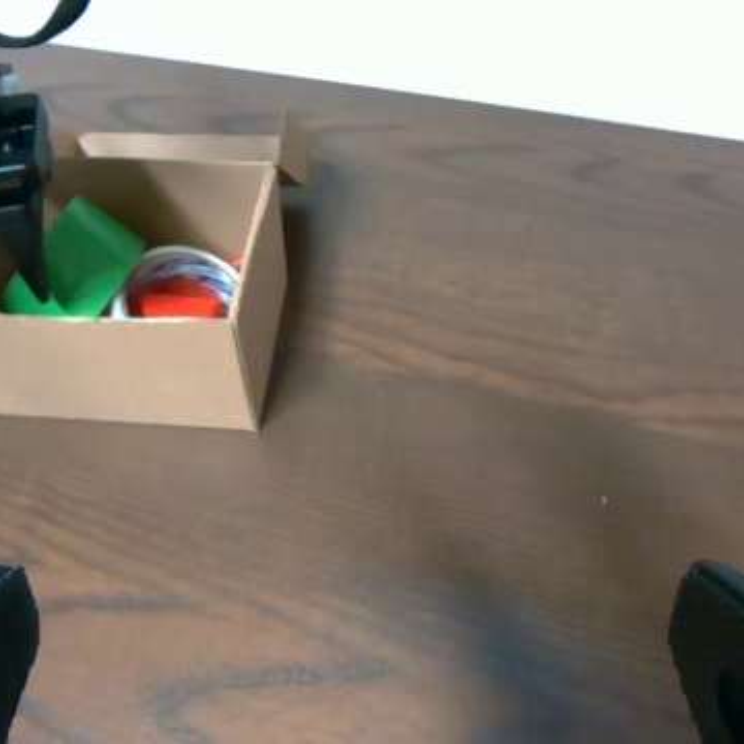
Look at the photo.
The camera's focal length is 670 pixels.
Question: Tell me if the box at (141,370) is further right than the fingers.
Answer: Nope

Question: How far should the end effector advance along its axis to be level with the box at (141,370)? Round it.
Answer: About 26 cm.

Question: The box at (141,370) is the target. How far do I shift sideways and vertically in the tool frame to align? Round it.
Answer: 12 cm to the left, 8 cm down.

